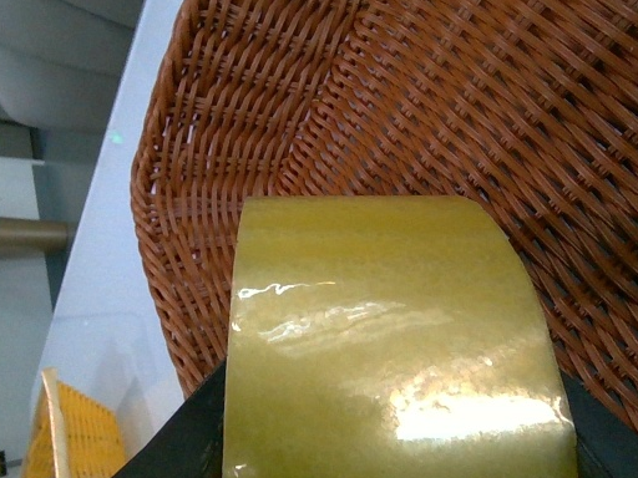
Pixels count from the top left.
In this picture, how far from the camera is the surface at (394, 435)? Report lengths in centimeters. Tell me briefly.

Close to 6.8 centimeters.

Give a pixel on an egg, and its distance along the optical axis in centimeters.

I don't see an egg.

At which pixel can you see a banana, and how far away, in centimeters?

I'd need a view that shows the banana, and this one doesn't.

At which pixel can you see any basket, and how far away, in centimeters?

(507, 90), 14.7 centimeters

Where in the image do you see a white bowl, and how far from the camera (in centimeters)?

I can't find the white bowl in this picture.

